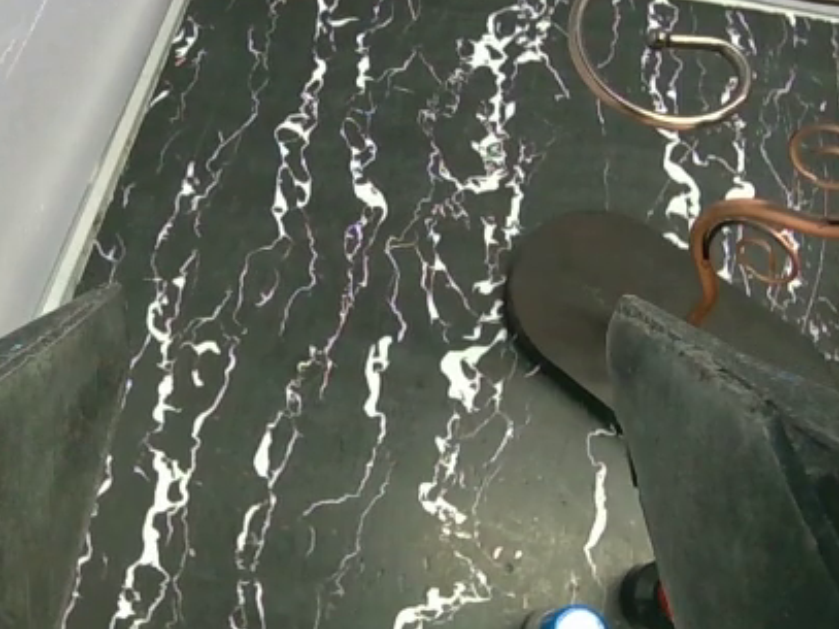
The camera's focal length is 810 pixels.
Operator: How much more must the gripper move forward for its fingers to be level with the rack seen at (565, 298) in mm?
Robot: 206 millimetres
Operator: what sideways move puts the gripper in line with the rack seen at (565, 298) in mm?
Robot: right: 121 millimetres
